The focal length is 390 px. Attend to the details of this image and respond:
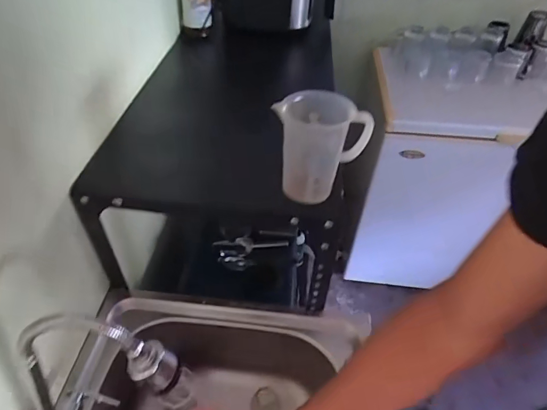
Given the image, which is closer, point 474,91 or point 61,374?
point 61,374

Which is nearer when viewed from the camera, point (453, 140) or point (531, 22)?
point (453, 140)

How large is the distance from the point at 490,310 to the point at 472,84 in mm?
1139

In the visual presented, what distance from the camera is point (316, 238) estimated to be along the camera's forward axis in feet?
4.22

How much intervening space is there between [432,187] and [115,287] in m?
1.06

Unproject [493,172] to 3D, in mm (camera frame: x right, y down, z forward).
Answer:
(705, -104, 1297)

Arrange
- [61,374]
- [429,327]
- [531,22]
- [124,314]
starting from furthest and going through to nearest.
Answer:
1. [531,22]
2. [124,314]
3. [61,374]
4. [429,327]

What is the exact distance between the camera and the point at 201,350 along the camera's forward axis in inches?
28.90

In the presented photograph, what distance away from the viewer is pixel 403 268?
1.54m

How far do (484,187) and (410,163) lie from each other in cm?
28.1

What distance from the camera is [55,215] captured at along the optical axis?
50.0cm

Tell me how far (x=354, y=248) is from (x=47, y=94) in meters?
1.13

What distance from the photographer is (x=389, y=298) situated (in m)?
1.70

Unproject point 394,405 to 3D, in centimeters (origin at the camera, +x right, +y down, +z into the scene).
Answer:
(12.5, 21.0, 41.3)

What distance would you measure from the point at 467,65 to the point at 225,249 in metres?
1.01

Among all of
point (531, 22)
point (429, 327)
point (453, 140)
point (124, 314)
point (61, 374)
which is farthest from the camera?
point (531, 22)

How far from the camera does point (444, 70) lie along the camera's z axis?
129.1 cm

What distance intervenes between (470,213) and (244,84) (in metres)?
0.89

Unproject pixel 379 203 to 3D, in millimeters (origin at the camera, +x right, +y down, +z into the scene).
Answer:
(363, -6, 1361)

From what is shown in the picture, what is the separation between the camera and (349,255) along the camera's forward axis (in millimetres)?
1465

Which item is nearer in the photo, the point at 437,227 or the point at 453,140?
the point at 453,140

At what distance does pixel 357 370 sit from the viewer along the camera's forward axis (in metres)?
0.42

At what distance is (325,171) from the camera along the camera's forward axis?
0.54 meters
